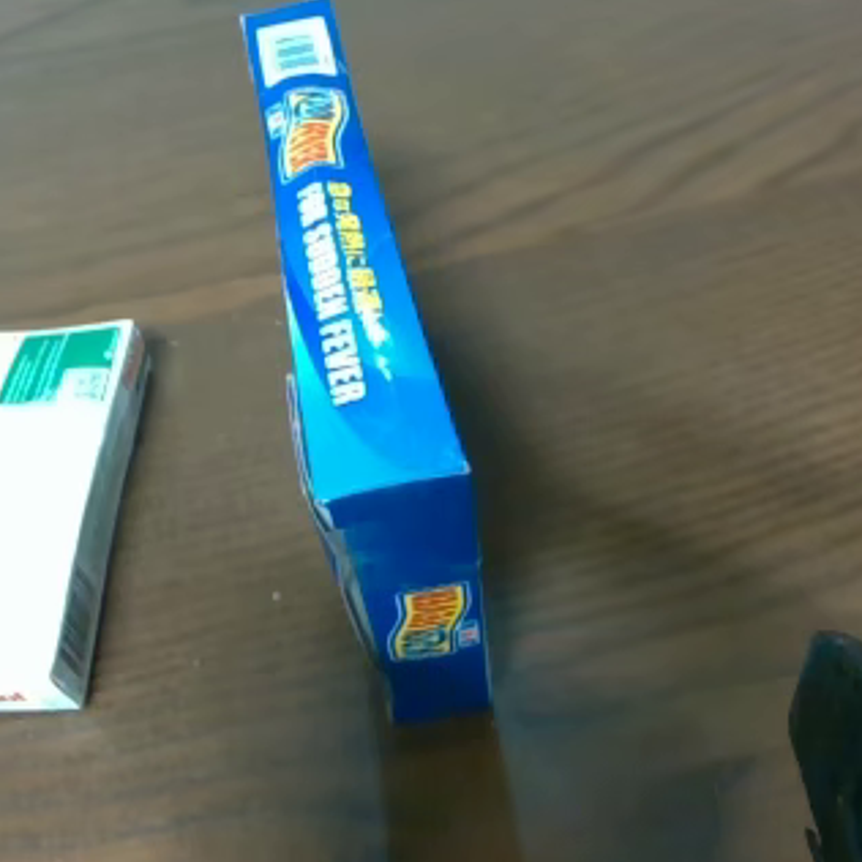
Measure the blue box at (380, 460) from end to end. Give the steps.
Physical size ≈ 18.8 cm
Edge pixels: (248, 15), (456, 713)
Size in the image = sqrt((456 - 248)^2 + (713 - 15)^2) = 728 px
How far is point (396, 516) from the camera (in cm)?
14.7
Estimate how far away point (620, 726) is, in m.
0.205
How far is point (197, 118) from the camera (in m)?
0.403
